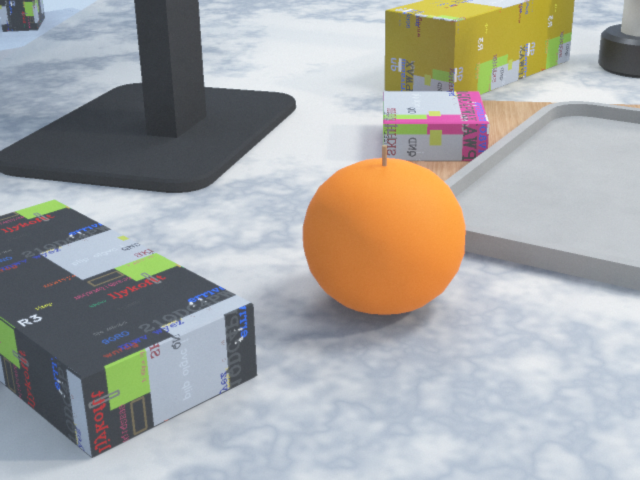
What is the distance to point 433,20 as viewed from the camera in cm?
80.8

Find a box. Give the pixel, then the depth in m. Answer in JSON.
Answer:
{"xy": [111, 329], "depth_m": 0.412}

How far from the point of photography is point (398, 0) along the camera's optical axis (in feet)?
4.100

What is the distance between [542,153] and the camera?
0.703 m

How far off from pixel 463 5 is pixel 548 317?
1.414ft

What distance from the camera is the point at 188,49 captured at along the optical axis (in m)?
0.733

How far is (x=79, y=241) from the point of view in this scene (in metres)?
0.494

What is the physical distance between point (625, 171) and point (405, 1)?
0.639 m

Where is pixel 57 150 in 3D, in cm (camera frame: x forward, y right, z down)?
(71.0, -19.1, -6.5)

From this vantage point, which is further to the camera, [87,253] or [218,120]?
[218,120]

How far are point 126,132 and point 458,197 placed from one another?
26.9 cm

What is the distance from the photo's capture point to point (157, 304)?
16.98 inches

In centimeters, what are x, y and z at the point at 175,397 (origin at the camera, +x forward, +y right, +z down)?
(41.6, -6.2, 6.7)

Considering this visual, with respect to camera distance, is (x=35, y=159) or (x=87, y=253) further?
(x=35, y=159)

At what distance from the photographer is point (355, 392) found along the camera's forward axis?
0.435 metres

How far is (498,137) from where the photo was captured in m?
0.746

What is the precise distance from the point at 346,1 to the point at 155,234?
73.3 centimetres
